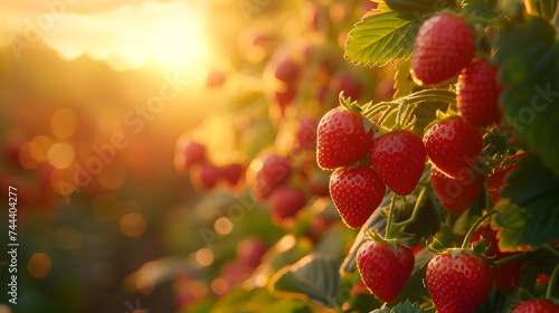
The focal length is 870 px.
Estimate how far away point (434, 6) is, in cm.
45.6
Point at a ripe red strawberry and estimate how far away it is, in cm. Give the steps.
Location: (442, 49)
Edge pixels: (419, 84), (462, 19)
Span in pixels = √((462 - 419)² + (84 - 19)²) = 78 px
Physical span ≈ 3.6 cm
Distance from the camera = focal length × physical span / span in pixels = 870 × 3.6 / 78 = 40.2 cm
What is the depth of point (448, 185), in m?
0.460
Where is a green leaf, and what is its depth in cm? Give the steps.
Location: (382, 38)
Edge pixels: (344, 55), (426, 17)
Span in pixels = √((426 - 344)² + (55 - 17)²) = 90 px
Physical span ≈ 4.8 cm
Distance from the camera = focal length × physical span / span in pixels = 870 × 4.8 / 90 = 46.4 cm
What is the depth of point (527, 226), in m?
0.410
